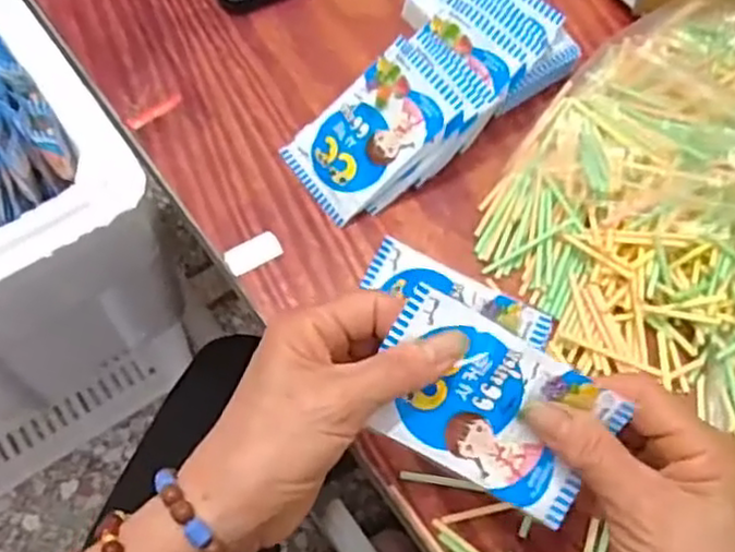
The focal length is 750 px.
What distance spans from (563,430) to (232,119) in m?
0.296

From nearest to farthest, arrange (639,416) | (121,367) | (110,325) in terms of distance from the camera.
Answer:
(639,416) → (110,325) → (121,367)

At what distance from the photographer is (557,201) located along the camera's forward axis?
466mm

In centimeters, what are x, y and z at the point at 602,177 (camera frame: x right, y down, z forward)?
(14.1, -5.9, 45.4)

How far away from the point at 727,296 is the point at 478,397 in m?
0.203

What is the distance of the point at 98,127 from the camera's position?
46.0cm

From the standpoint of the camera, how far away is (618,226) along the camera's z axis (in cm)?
45.1

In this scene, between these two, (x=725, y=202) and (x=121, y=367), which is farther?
(x=121, y=367)

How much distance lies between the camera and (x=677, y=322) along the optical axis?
449mm

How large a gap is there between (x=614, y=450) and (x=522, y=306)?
0.443 feet

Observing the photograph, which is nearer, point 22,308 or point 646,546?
point 646,546

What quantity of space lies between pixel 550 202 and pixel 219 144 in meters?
0.210

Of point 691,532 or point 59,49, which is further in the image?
point 59,49

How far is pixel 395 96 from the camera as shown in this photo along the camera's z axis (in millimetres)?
448

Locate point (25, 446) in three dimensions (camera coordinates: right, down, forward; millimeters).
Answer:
(-455, 227, 994)

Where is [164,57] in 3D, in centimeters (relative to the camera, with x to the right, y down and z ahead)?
(-13.6, -14.6, 50.4)

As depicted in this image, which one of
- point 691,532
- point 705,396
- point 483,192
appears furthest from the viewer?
point 483,192

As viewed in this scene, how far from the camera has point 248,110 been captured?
491 millimetres

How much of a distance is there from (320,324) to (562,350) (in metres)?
0.180

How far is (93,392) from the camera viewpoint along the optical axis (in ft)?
3.356

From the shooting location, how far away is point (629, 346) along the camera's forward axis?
0.437m

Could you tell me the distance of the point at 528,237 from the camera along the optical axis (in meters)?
0.458

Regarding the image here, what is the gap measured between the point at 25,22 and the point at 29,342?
0.210 meters
